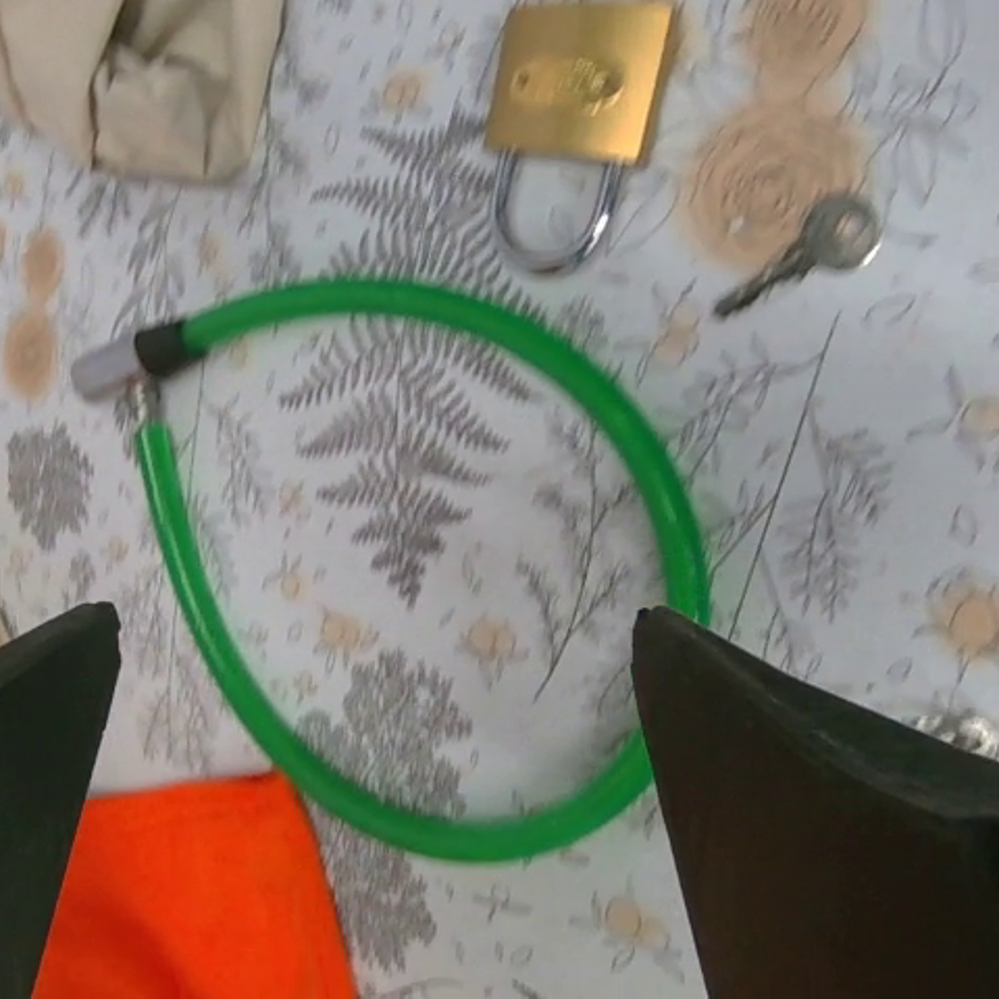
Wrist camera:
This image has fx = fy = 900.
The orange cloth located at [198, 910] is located 0.28 meters from the end effector's fingertips.
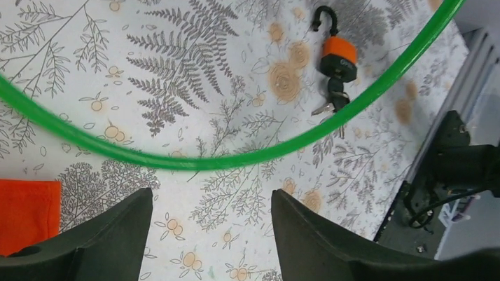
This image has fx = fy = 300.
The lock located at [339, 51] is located 0.29 meters from the end effector's fingertips.
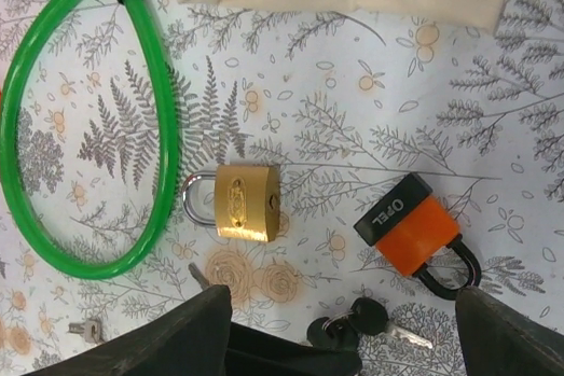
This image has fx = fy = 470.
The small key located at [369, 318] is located 0.14 meters from the end effector's fingertips.
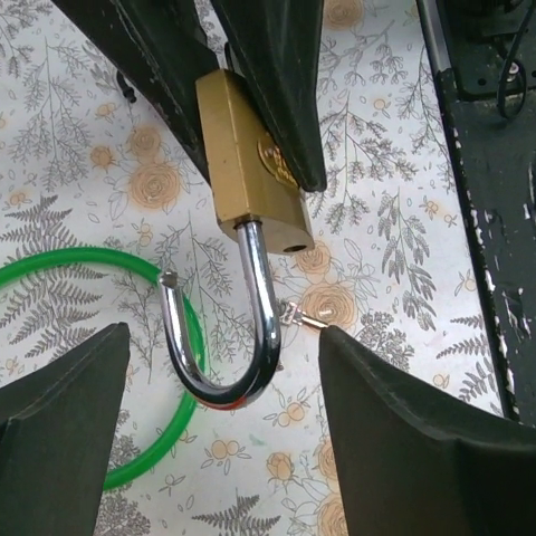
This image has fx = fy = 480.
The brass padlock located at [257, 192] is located 0.05 meters from the end effector's fingertips.
